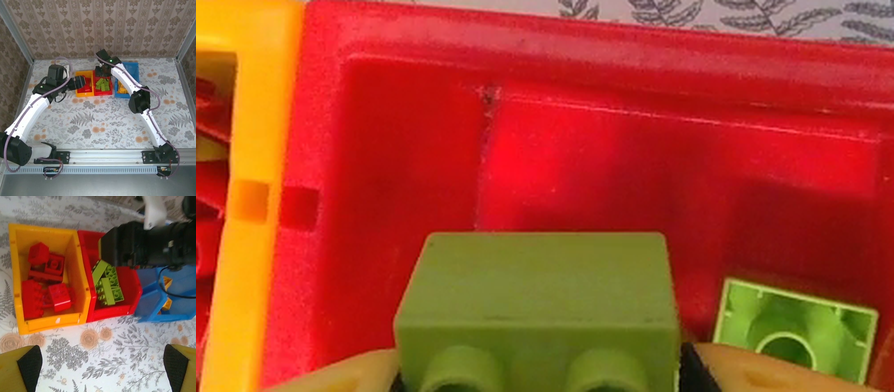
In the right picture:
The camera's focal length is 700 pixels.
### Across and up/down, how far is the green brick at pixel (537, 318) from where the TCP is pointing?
Go 0.2 cm left and 1.6 cm up.

